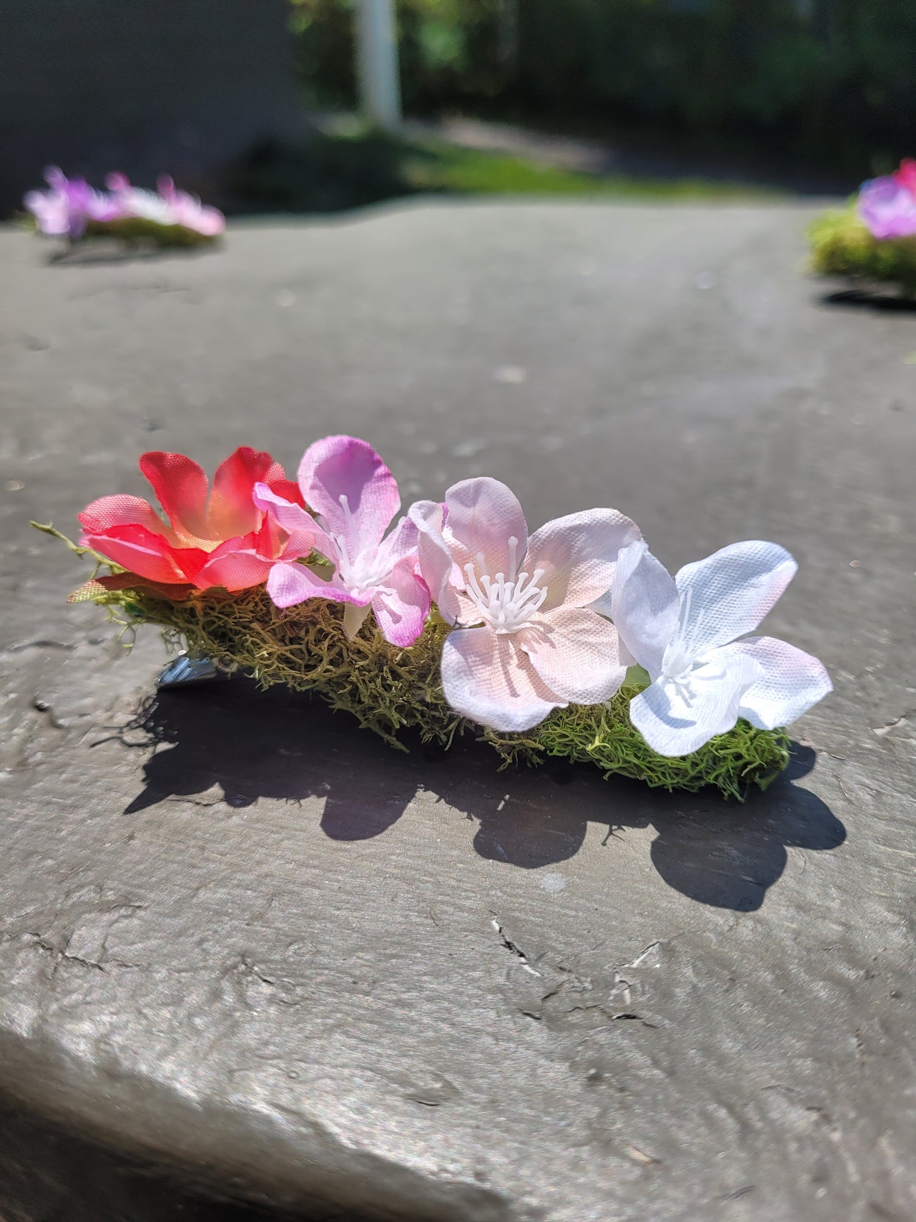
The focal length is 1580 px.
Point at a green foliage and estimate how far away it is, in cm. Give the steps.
Pixel: (416, 689)
Endpoints: (83, 591), (767, 782)
Span in the image = √((767 − 83)² + (782 − 591)²) = 710 px
True span ≈ 8.9 cm
Depth = focal length × true span ÷ span in the image = 1580 × 8.9 ÷ 710 = 19.8 cm
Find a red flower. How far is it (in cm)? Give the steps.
Pixel: (197, 524)
Endpoints: (84, 529), (316, 532)
Span in the image = √((316 − 84)² + (532 − 529)²) = 232 px
True span ≈ 2.9 cm
Depth = focal length × true span ÷ span in the image = 1580 × 2.9 ÷ 232 = 19.8 cm
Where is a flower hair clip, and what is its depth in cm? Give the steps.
Pixel: (461, 614)
Endpoints: (39, 528), (815, 699)
Span in the image = √((815 − 39)² + (699 − 528)²) = 795 px
True span ≈ 9.7 cm
Depth = focal length × true span ÷ span in the image = 1580 × 9.7 ÷ 795 = 19.3 cm
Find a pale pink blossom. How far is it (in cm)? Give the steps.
Pixel: (520, 602)
Endpoints: (482, 478), (552, 708)
Span in the image = √((552 − 482)² + (708 − 478)²) = 240 px
True span ≈ 2.9 cm
Depth = focal length × true span ÷ span in the image = 1580 × 2.9 ÷ 240 = 19.1 cm
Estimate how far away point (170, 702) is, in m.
0.212
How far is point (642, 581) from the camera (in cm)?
18.3
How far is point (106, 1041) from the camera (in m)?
0.168
